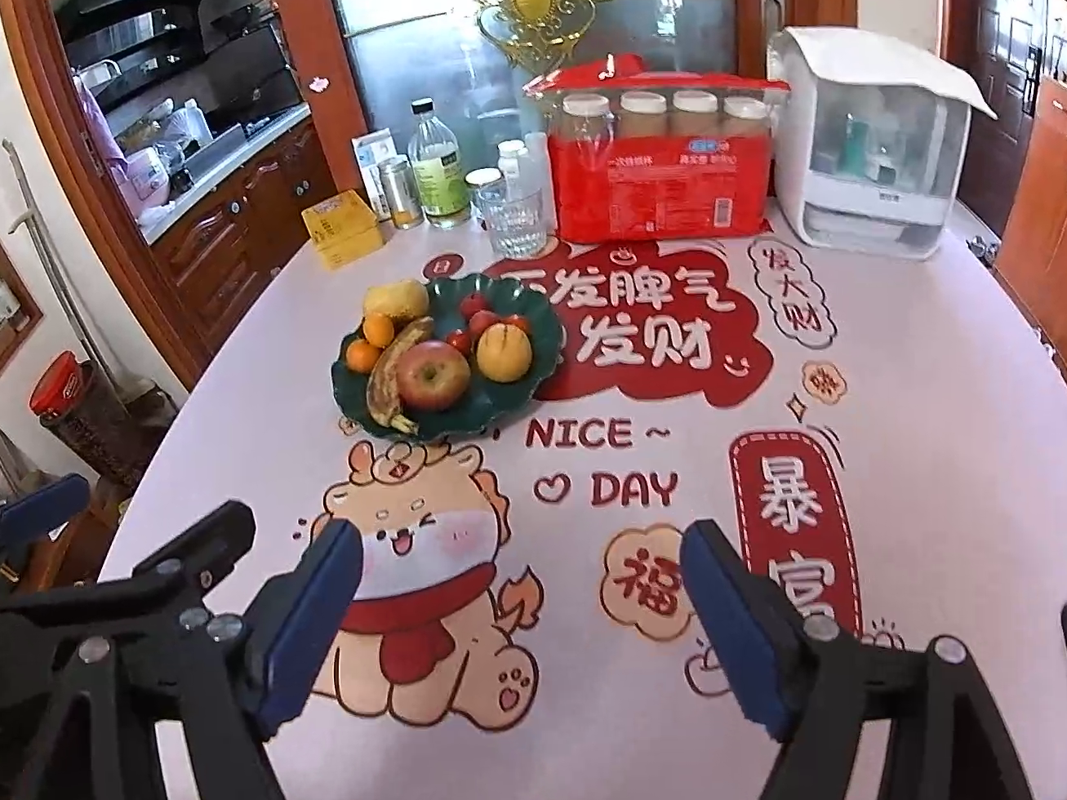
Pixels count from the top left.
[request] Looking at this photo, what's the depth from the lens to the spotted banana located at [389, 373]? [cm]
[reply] 46.9
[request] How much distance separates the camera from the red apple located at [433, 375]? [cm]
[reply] 44.1
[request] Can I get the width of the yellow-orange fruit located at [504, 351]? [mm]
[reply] 52
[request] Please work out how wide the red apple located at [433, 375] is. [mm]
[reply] 68
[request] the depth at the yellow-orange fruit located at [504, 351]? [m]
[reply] 0.450
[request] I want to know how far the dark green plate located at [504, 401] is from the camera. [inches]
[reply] 18.2
